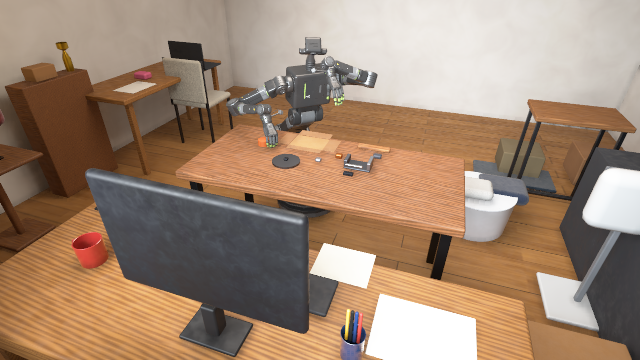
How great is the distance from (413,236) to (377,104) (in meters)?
2.87

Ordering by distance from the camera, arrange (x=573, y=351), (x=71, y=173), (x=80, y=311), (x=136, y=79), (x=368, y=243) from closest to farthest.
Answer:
1. (x=80, y=311)
2. (x=573, y=351)
3. (x=368, y=243)
4. (x=71, y=173)
5. (x=136, y=79)

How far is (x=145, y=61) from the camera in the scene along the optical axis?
399.6 cm

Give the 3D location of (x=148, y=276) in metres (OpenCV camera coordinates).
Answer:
(-0.512, 0.288, 1.076)

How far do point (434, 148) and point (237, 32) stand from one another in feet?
11.06

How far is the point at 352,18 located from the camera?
472.4 centimetres

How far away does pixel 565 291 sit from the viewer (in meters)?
2.24

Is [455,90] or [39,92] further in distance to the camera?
[455,90]

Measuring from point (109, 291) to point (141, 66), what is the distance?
132.60 inches

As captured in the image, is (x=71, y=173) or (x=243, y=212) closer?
(x=243, y=212)

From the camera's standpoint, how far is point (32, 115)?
2.68 m

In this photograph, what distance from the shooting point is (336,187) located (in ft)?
6.02

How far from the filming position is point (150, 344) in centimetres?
110.4

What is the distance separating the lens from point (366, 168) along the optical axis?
6.503 ft

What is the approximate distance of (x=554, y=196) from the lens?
305.2 centimetres

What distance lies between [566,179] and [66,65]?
14.912 feet

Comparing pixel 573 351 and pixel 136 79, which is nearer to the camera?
pixel 573 351

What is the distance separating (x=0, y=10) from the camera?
2630 millimetres

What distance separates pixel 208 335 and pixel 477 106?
4.62m

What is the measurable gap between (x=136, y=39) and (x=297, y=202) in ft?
10.44

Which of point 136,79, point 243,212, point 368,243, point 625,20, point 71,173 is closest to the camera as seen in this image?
point 243,212

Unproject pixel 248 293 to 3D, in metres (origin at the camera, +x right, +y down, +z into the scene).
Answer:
(-0.190, 0.301, 0.957)

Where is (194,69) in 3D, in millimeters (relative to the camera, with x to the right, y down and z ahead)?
(-1194, -1051, 3430)
